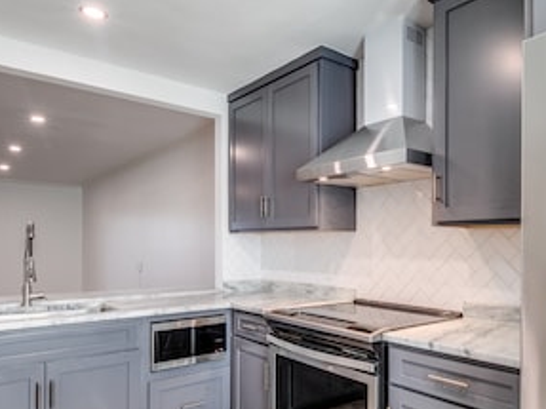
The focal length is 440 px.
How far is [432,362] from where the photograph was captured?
158 centimetres

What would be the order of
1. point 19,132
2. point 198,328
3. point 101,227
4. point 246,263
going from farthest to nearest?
point 101,227, point 19,132, point 246,263, point 198,328

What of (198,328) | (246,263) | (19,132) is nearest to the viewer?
(198,328)

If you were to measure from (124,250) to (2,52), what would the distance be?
4.39 m

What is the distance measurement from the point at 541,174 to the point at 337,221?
1.74m

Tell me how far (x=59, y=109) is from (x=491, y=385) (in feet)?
13.6

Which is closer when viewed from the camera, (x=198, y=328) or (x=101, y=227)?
(x=198, y=328)

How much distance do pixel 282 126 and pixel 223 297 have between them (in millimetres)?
1291

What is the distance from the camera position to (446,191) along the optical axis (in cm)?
194

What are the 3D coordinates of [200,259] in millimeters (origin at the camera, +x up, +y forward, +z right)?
(-653, 5021, -759)

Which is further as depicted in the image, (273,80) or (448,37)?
(273,80)

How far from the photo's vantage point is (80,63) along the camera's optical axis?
10.1 ft

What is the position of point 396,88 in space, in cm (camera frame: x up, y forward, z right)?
(61, 241, 69)

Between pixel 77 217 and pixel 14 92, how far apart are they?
17.3 feet

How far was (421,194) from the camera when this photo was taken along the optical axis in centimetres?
247

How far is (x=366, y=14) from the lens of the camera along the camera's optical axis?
2390 millimetres

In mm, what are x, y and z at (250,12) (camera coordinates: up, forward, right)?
(969, 2425, -89)

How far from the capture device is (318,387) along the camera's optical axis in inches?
82.1

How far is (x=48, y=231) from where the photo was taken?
8.37 m

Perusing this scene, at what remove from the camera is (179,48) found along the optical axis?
2895 mm

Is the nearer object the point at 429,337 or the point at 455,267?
the point at 429,337

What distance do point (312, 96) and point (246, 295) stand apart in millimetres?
1557

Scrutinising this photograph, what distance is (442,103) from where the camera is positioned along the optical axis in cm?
200
